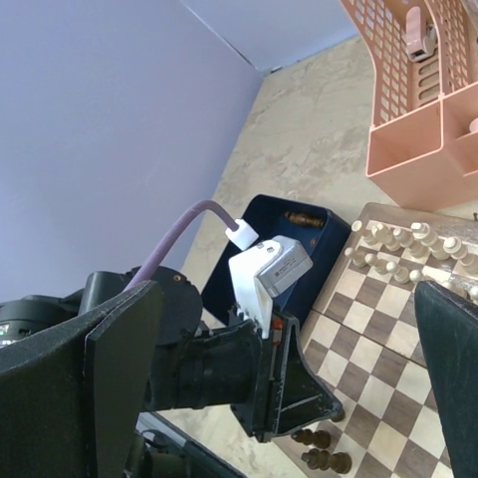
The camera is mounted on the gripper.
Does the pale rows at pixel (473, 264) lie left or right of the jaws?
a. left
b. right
b
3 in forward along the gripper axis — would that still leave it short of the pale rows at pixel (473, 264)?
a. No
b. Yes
b
